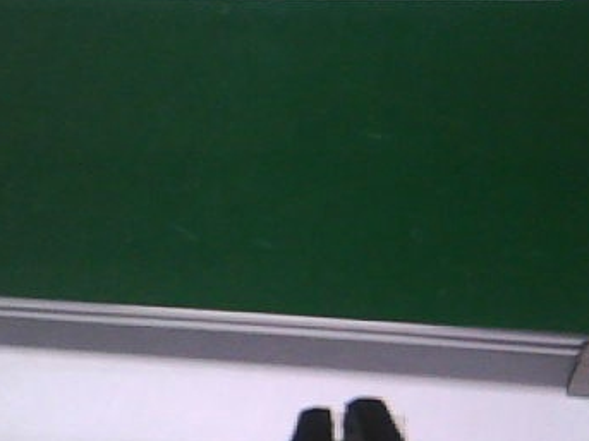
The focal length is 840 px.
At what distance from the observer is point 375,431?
0.101 m

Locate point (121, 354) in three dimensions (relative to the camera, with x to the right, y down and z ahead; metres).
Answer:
(-0.079, 0.061, 0.389)

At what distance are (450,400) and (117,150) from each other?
0.174 metres

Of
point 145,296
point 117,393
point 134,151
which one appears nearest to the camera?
point 145,296

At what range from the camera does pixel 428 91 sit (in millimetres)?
340

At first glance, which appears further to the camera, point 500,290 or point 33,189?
point 33,189

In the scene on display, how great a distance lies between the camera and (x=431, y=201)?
1.044 ft

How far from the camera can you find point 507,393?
0.351 meters

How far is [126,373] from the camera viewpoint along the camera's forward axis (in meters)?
0.385

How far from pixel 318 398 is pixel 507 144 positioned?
0.443 ft

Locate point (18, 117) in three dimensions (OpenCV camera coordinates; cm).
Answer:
(-11.7, -4.3, 36.7)

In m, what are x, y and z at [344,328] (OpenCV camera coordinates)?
(0.018, 0.039, 0.307)

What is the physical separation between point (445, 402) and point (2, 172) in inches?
8.16

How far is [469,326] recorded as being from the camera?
0.295 metres

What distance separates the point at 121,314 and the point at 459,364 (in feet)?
0.457

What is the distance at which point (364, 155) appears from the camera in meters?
0.331

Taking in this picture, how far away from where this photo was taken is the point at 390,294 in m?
0.305

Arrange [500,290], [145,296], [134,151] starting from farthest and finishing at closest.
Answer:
[134,151]
[145,296]
[500,290]

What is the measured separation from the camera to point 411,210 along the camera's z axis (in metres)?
0.318

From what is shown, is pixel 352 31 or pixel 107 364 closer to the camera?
pixel 352 31

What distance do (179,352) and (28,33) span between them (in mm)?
157

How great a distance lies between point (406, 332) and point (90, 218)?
133 millimetres

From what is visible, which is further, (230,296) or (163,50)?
(163,50)
